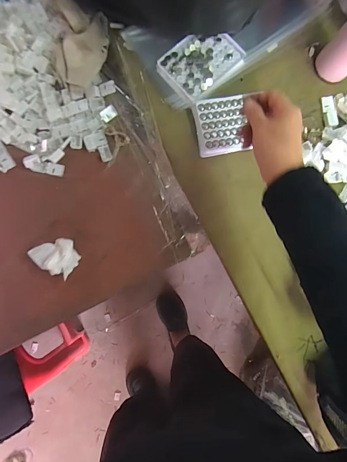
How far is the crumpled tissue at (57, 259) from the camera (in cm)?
49.7
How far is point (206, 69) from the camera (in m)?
0.509
